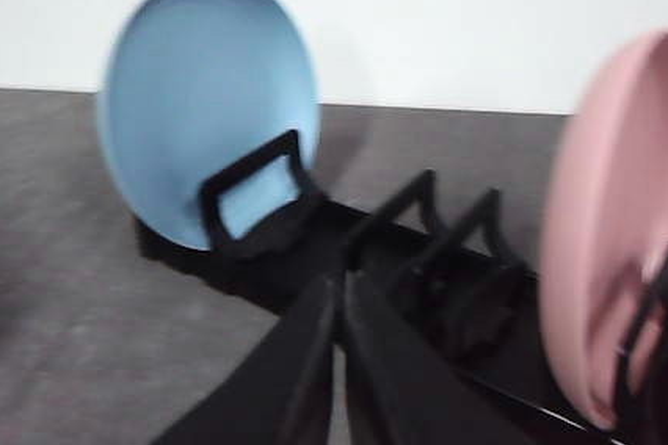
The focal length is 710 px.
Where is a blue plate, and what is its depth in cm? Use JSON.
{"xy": [209, 77], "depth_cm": 52.9}
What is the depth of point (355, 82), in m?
0.765
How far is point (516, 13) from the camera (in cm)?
70.5
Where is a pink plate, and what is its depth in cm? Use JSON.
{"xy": [617, 201], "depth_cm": 41.0}
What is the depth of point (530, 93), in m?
0.736
